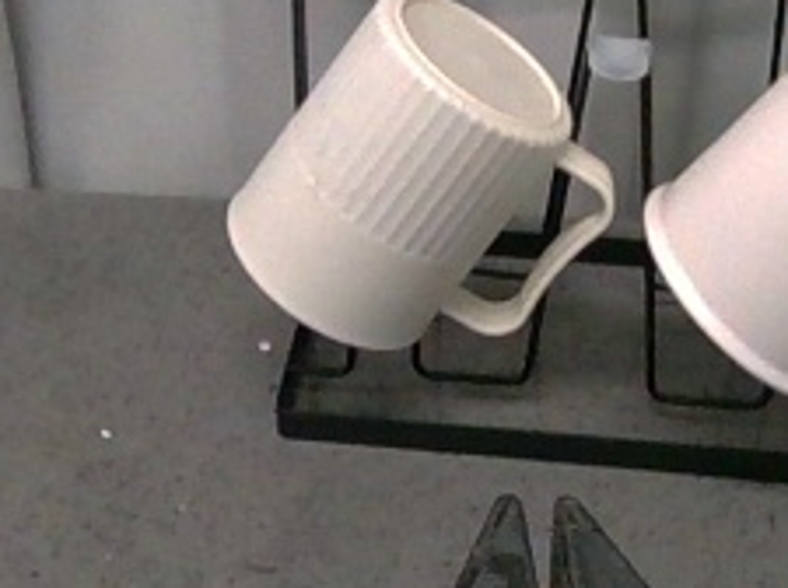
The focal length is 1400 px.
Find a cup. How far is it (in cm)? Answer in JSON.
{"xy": [436, 124], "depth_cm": 42.3}
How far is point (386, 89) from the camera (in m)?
0.429
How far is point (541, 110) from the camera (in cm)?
44.9
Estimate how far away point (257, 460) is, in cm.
50.2
